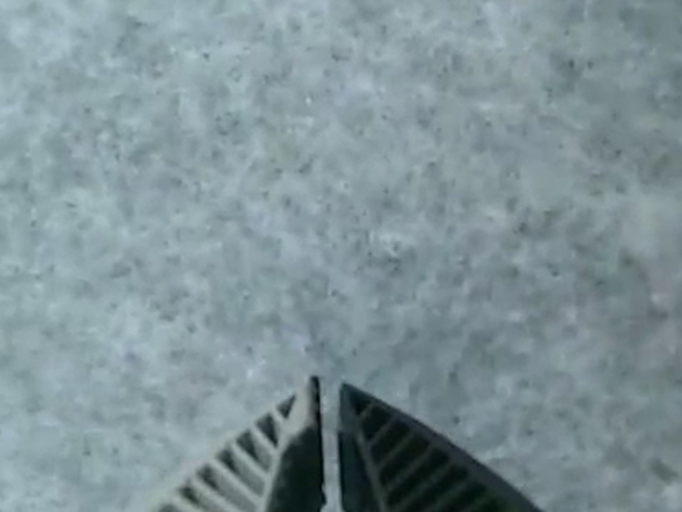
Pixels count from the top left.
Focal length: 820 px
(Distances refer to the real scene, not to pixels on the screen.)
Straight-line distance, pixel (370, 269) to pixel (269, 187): 2.0 cm.
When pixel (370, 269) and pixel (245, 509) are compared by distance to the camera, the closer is pixel (245, 509).
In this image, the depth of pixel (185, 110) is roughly 13.1 cm.
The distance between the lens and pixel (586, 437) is 13.2 cm.
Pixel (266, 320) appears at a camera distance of 13.1 cm.
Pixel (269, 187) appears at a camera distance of 13.1 cm.
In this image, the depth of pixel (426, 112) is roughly 13.2 cm.
